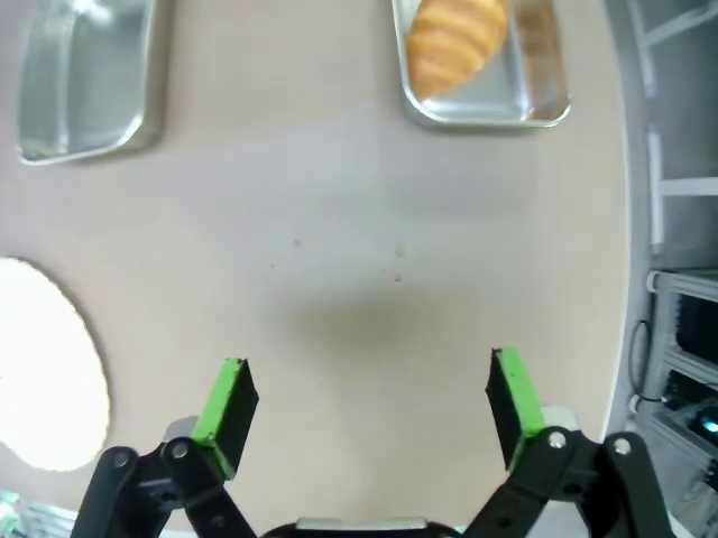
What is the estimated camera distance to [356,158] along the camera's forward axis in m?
0.242

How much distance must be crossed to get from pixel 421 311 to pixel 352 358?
0.052m

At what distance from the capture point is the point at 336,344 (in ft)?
0.827

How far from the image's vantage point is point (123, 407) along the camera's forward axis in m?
0.259

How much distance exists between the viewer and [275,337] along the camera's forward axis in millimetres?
252

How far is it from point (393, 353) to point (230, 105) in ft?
0.618

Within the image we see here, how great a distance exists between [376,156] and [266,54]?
0.100 m

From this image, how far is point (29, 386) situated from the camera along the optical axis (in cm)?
25.5

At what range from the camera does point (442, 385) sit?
25.4cm

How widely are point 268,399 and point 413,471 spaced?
111 millimetres

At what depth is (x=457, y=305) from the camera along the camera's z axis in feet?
0.818

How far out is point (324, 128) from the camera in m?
0.239

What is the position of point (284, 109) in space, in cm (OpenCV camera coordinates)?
(-4.2, -10.7, 23.7)

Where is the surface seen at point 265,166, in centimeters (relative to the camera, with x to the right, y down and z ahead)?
(-5.4, -7.1, 24.1)

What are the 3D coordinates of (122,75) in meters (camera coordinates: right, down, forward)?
(-0.162, -0.145, 0.231)

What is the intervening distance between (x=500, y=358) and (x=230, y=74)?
0.231 metres

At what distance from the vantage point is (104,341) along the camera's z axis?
25.4 centimetres

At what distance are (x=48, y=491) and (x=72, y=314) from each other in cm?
18.2
